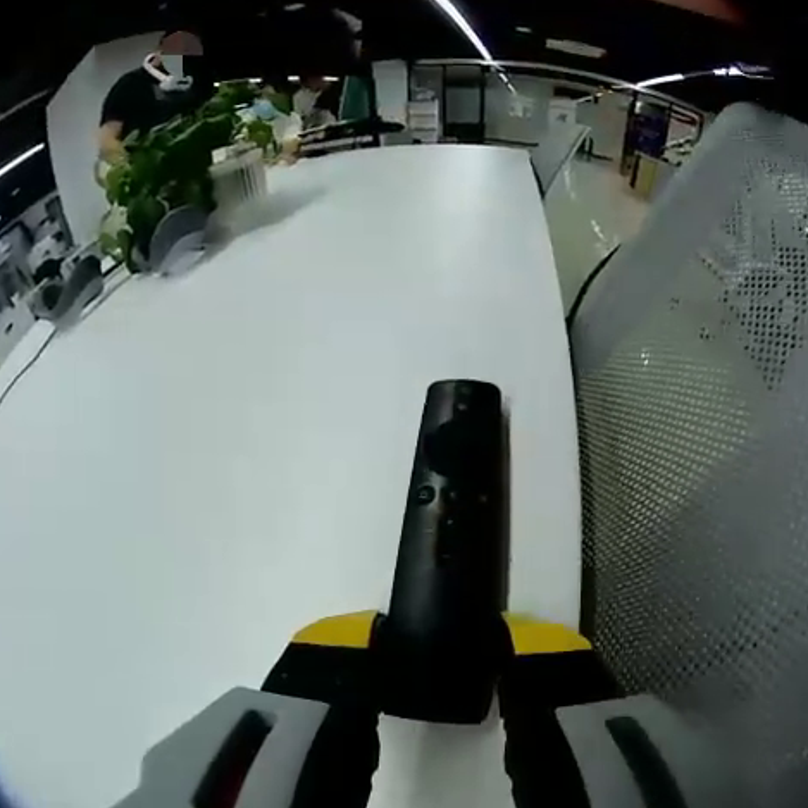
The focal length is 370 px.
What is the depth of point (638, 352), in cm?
17.0
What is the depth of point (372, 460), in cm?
16.8
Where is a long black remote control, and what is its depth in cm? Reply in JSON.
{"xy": [438, 631], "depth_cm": 10.1}
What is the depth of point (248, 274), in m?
0.313
